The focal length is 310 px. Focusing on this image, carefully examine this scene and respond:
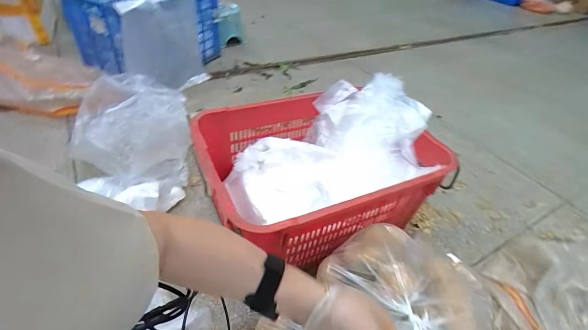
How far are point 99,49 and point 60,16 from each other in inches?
41.11

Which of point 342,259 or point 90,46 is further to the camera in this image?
point 90,46

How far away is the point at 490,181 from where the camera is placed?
1.189 metres

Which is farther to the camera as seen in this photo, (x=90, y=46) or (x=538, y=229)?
(x=90, y=46)

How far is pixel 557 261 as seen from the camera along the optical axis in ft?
2.632

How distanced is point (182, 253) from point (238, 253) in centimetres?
5.6

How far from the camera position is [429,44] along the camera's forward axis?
2315mm

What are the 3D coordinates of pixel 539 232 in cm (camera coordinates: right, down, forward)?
(80.0, 22.0, 102.3)

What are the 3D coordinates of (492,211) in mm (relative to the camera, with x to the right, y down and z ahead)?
(679, 158, 1072)

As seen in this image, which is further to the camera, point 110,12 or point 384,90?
point 110,12

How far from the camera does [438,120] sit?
57.06 inches

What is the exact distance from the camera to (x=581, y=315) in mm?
794

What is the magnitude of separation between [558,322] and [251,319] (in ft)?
2.406

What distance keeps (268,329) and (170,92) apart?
94.2 cm

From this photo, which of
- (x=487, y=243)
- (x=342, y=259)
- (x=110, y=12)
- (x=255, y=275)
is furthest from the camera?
(x=110, y=12)

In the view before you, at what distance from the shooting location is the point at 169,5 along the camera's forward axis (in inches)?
57.10

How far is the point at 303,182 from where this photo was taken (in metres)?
0.908

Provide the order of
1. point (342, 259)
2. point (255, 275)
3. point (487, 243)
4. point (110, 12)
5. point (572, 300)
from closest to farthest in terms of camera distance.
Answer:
1. point (255, 275)
2. point (342, 259)
3. point (572, 300)
4. point (487, 243)
5. point (110, 12)

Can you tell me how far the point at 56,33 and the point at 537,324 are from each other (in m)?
2.814

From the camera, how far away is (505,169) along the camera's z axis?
1.237 m

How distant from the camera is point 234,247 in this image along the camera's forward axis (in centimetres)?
32.9

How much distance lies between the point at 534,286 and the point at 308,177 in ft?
2.163

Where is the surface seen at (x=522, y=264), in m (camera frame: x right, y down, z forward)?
(0.622, 0.271, 0.854)
